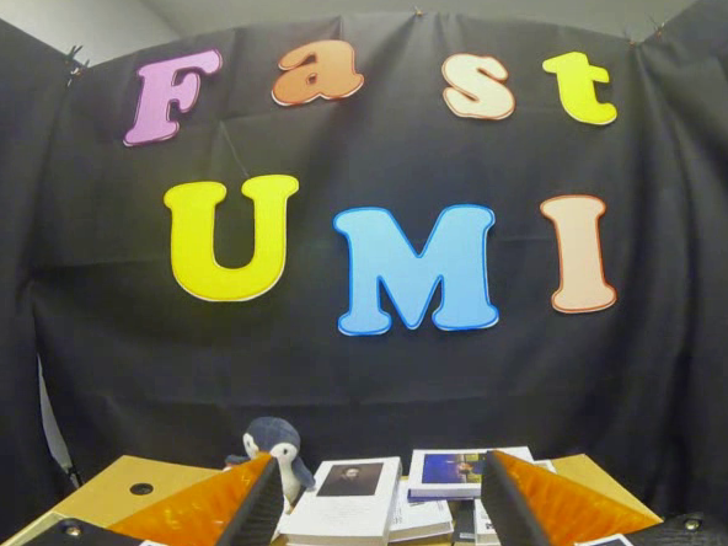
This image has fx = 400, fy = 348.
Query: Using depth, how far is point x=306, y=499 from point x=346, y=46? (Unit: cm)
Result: 116.4
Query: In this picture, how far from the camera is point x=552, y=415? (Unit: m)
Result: 0.804
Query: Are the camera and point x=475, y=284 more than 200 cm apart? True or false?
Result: false
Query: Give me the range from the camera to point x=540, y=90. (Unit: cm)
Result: 85.8
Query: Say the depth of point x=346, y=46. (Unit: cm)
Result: 90.4
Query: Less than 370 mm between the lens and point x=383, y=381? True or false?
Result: false
